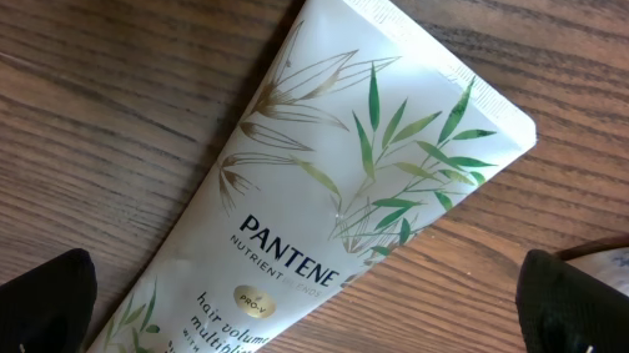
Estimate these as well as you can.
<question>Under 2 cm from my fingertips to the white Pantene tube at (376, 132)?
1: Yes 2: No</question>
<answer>2</answer>
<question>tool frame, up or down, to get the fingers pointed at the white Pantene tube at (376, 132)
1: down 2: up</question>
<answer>2</answer>
